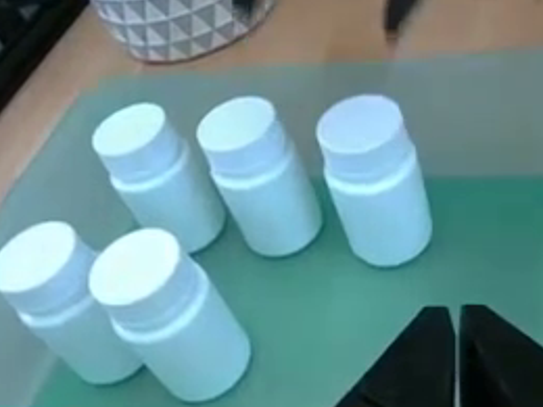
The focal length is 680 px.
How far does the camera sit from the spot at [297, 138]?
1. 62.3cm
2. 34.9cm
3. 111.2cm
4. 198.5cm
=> 2. 34.9cm
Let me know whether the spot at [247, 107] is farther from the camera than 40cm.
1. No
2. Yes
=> 1. No
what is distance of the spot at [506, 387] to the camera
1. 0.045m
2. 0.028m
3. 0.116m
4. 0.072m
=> 4. 0.072m
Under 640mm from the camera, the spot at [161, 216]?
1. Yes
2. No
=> 1. Yes
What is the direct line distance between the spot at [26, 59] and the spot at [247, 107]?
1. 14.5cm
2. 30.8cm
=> 2. 30.8cm
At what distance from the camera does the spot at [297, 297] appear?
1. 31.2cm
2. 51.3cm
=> 1. 31.2cm
